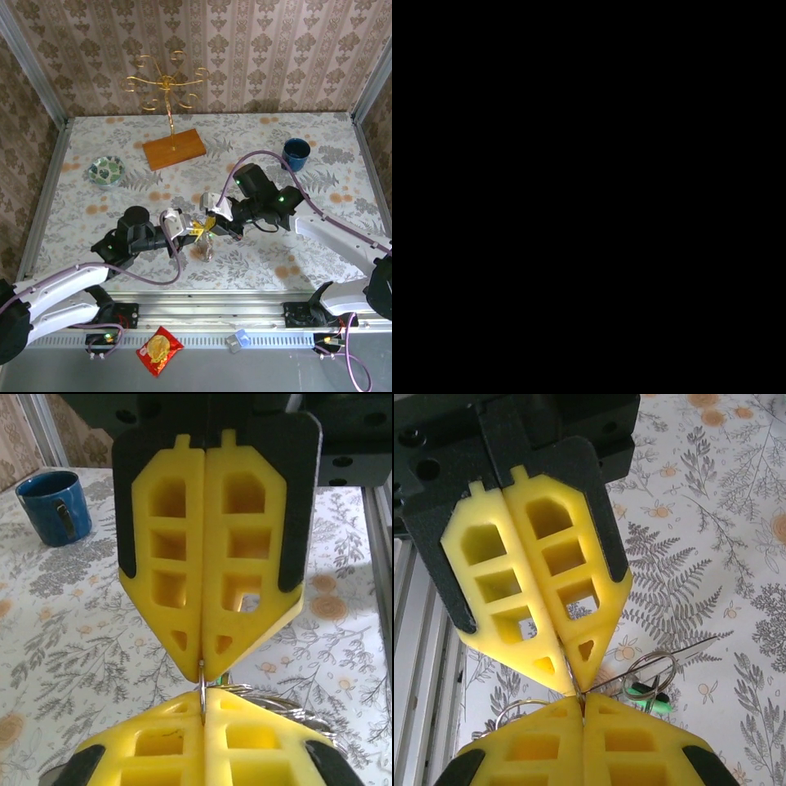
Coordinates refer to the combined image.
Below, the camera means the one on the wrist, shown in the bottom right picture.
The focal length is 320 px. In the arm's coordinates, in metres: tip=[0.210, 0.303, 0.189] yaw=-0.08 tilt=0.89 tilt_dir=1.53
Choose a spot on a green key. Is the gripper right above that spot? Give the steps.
Green key: pixel (652, 690)
Going straight down, the gripper lands at: (591, 732)
Offset right in the picture ≈ 0.050 m
Offset up in the picture ≈ 0.030 m
Picture right, in the arm's axes = (cos(yaw), sin(yaw)) = (cos(-0.08), sin(-0.08)) = (0.997, -0.080)
Picture up, in the arm's axes = (-sin(yaw), cos(yaw)) = (0.080, 0.997)
Move = offset right × picture right + offset up × picture up = 0.050 × (0.997, -0.080) + 0.030 × (0.080, 0.997) = (0.052, 0.026) m
Goal = tip + move = (0.210, 0.303) + (0.052, 0.026) = (0.262, 0.329) m
Distance to move = √(0.052² + 0.026²) = 0.058 m
Lined up (within 0.02 m)? 0.058 ≥ 0.02, so no
